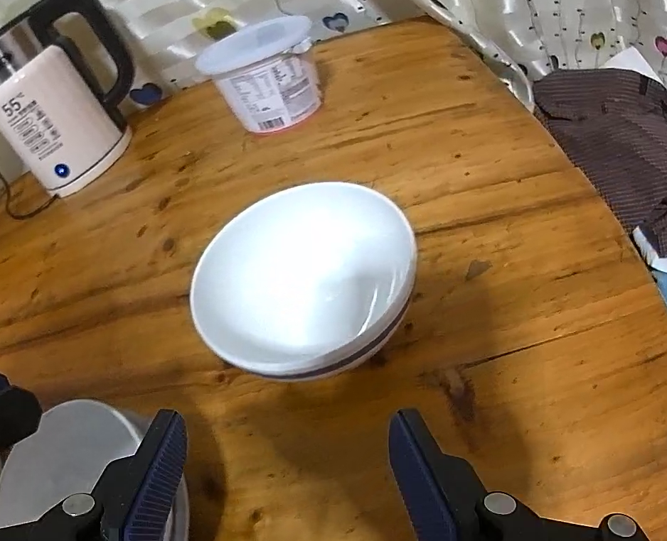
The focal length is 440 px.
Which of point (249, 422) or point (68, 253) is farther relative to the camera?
point (68, 253)

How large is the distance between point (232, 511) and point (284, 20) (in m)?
0.422

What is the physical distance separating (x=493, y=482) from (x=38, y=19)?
1.961 feet

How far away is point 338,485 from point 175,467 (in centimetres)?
11.5

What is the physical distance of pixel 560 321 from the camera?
212 millimetres

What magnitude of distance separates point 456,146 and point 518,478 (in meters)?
0.245

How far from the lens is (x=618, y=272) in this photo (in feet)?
0.714

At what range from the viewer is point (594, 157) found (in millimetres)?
549

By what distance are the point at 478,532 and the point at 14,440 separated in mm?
147

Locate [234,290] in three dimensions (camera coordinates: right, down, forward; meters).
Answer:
(-0.051, 0.010, 0.223)

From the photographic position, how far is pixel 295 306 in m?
0.235

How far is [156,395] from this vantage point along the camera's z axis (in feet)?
0.825

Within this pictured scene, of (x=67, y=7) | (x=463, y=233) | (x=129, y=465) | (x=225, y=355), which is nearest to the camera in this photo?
(x=129, y=465)

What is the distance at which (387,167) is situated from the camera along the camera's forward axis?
0.329 m

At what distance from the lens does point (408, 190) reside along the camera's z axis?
0.306 metres

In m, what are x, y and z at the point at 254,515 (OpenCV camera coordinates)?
(-0.037, 0.121, 0.189)

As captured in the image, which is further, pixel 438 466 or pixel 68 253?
pixel 68 253

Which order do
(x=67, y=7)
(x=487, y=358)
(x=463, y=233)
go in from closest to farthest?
1. (x=487, y=358)
2. (x=463, y=233)
3. (x=67, y=7)

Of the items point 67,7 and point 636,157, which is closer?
point 67,7

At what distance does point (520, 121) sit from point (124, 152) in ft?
1.508

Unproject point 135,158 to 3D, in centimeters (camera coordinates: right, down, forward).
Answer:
(-23.6, -14.0, 48.1)

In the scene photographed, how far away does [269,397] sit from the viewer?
0.231 meters

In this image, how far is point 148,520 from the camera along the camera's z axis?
7.3 centimetres
